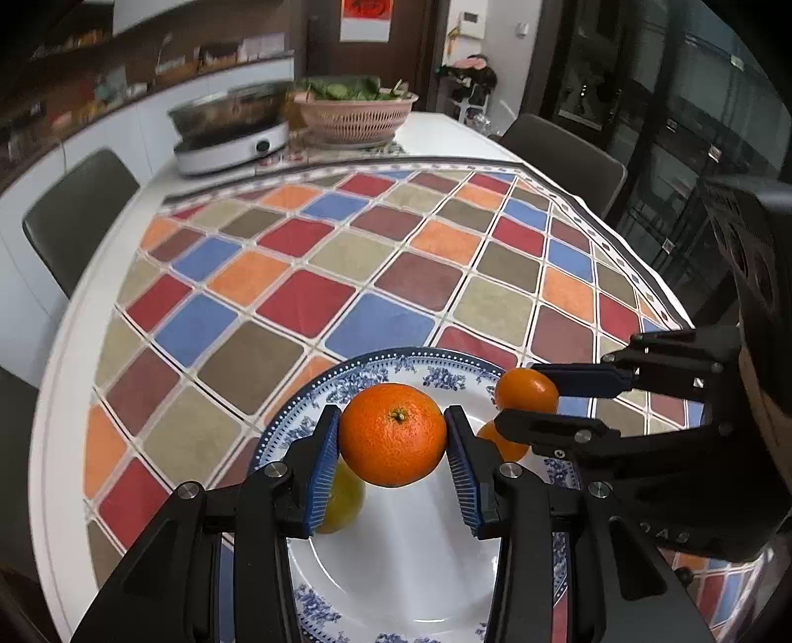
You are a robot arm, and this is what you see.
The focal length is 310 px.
(1) Could you work out the distance between the plate seen at [408, 574] and the yellow-green fruit seen at [347, 492] in cm?
Solution: 6.7 centimeters
(2) To grasp the orange seen at [391, 429], what opening width is needed in cm?
Solution: 3.6 centimeters
(3) Ranking the orange seen at [391, 429] and the plate seen at [408, 574] by distance from the camera, which comes out farther?
Solution: The plate
